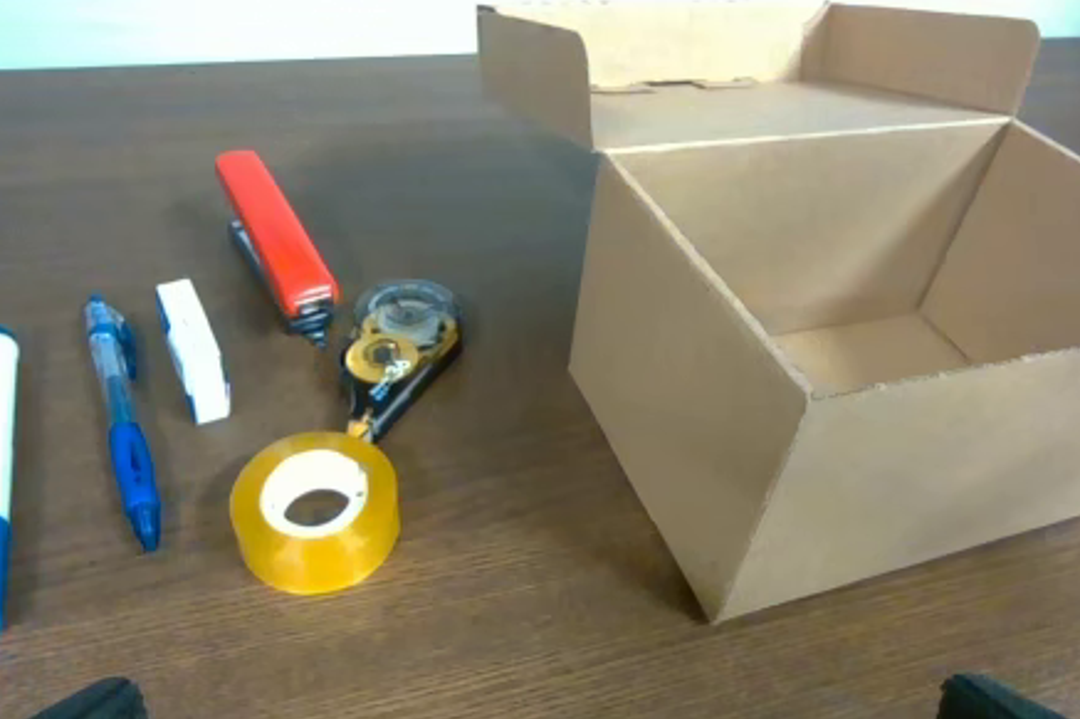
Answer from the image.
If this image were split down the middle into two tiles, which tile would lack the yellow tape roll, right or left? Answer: right
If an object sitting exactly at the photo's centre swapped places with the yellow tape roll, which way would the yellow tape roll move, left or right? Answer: right
